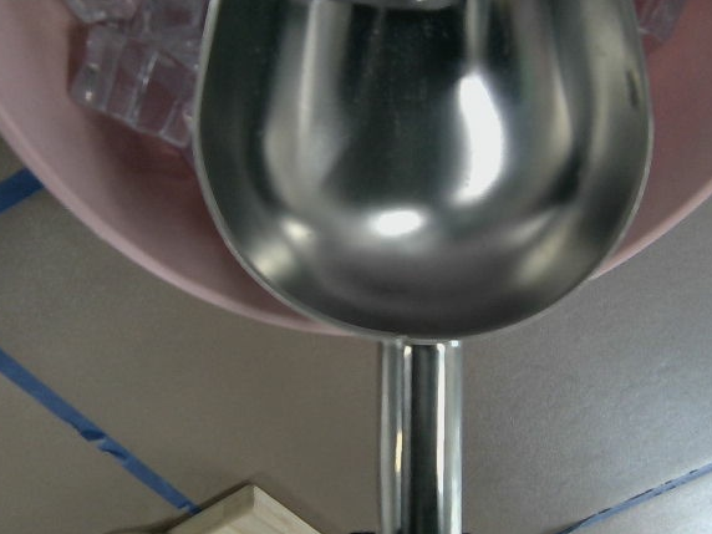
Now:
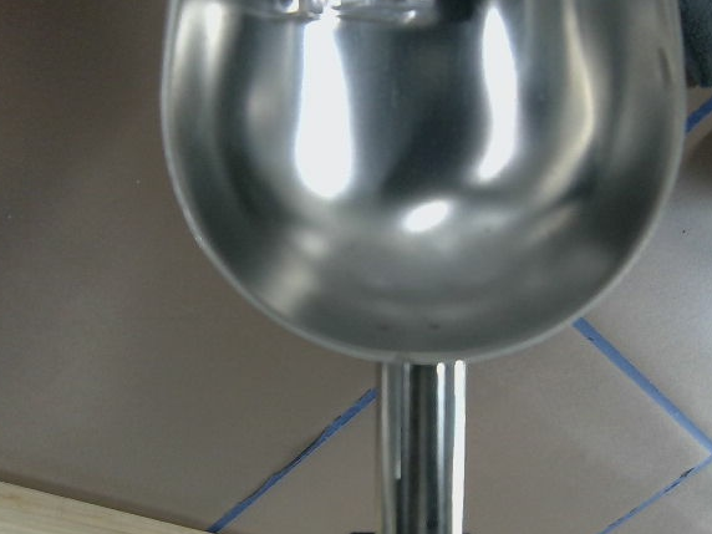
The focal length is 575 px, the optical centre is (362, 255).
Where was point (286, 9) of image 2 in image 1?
out of view
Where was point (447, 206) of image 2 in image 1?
moved
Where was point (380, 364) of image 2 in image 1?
on the gripper
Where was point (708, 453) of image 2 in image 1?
out of view
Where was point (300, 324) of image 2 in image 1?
moved
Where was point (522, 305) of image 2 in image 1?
moved
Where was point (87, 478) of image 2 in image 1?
[354, 514]
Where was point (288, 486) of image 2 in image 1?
out of view
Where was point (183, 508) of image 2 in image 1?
out of view
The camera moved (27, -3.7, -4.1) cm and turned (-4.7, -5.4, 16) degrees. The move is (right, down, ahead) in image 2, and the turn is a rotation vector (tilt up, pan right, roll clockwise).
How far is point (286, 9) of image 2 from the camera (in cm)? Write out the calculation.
Match in image 1: out of view, so can't triangulate
Depth ≈ 13.3 cm
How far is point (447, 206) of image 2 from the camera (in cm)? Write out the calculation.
Match in image 1: it moved, so can't triangulate
Depth ≈ 12.9 cm
